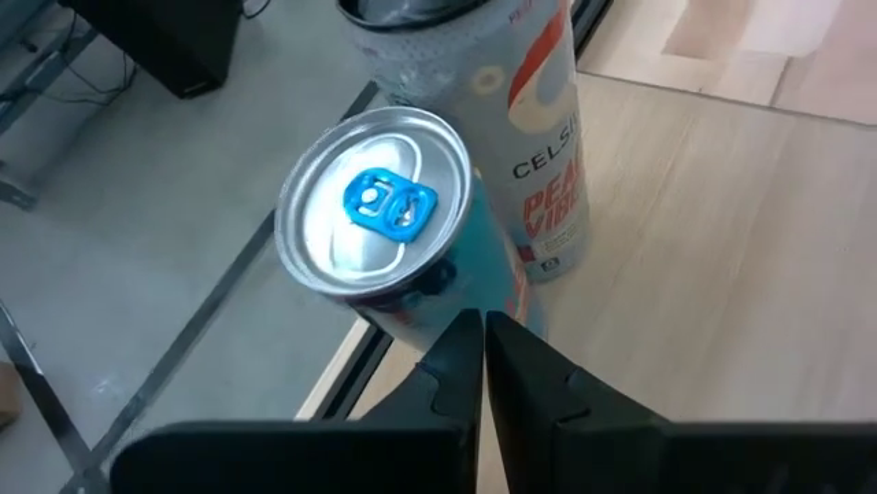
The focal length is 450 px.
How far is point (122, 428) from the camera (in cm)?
138.6
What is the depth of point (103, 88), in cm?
227.6
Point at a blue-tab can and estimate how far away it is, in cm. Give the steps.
Position in the image: (377, 206)
Opposite edges: (315, 290), (489, 206)
Size in the image = sqrt((489 - 315)^2 + (290 - 206)^2) = 193 px
Physical size ≈ 4.6 cm
Depth = focal length * physical size / size in the image = 450 * 4.6 / 193 = 10.7 cm
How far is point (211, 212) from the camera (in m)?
1.676
